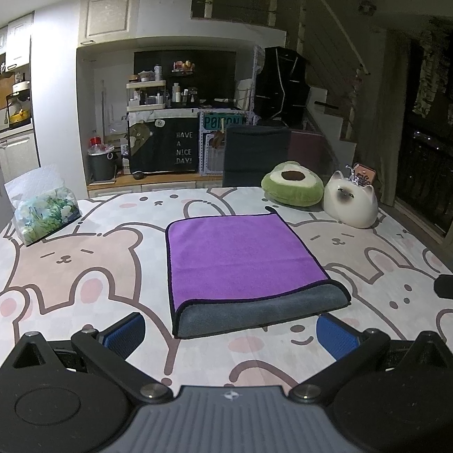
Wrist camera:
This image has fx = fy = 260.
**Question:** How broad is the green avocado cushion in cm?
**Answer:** 16.0 centimeters

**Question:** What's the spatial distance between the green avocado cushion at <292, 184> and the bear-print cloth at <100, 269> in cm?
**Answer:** 51.5 centimeters

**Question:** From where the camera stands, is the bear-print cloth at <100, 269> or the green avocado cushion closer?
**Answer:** the bear-print cloth

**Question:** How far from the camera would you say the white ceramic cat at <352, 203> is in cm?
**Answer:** 63.2 centimeters

